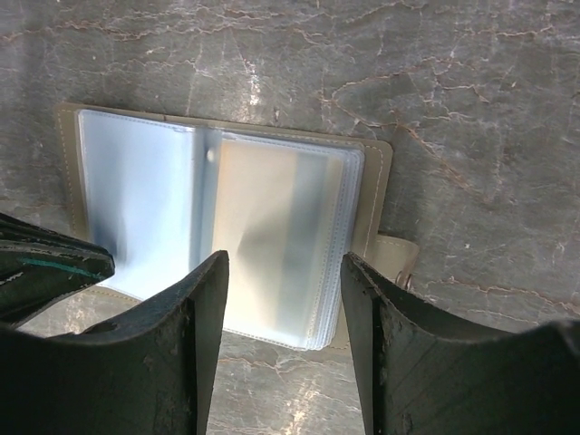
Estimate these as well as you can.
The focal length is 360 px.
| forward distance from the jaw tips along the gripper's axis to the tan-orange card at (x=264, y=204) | 0.9 inches |
